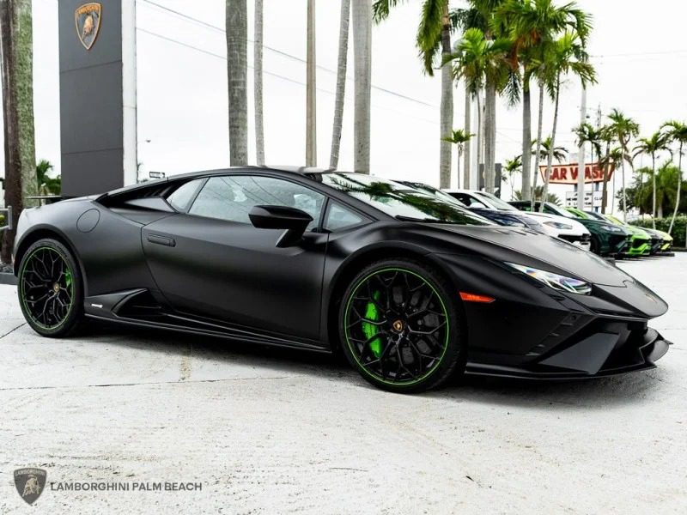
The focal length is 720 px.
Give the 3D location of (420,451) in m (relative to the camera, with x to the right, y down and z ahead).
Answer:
(0.31, 0.80, 2.97)

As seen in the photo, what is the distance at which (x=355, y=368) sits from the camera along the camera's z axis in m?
3.89

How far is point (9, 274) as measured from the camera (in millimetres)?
10016

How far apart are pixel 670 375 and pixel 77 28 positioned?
10631mm

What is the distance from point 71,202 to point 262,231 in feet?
6.32

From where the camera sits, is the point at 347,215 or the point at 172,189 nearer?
the point at 347,215

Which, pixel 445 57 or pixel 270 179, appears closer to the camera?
pixel 270 179

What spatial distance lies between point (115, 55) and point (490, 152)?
20524 mm

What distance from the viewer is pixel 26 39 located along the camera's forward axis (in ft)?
40.9

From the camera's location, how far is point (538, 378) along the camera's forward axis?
11.5ft

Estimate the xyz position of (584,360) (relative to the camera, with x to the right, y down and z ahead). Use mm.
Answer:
(1143, 487, 3436)

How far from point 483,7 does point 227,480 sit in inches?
1108

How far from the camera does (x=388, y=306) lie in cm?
376

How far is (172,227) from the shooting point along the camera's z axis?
4.64 meters

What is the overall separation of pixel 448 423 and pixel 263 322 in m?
1.33

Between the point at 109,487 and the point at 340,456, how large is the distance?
0.88 meters

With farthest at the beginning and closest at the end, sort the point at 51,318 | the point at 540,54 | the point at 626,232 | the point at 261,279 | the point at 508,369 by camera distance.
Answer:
the point at 540,54 → the point at 626,232 → the point at 51,318 → the point at 261,279 → the point at 508,369

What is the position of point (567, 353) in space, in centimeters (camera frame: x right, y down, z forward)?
(107, 46, 346)

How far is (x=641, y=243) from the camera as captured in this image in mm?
17984

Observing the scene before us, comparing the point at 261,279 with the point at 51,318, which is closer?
the point at 261,279

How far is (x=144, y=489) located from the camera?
2.54 metres

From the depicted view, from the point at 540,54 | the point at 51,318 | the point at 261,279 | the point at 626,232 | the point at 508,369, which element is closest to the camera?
the point at 508,369

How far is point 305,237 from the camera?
13.4 ft
